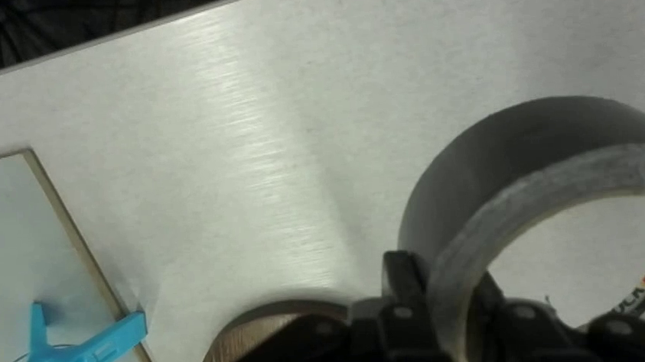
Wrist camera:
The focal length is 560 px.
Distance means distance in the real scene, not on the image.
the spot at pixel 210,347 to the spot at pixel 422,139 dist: 20.4cm
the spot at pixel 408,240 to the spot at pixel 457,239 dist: 3.2cm
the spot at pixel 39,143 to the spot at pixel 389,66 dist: 21.8cm
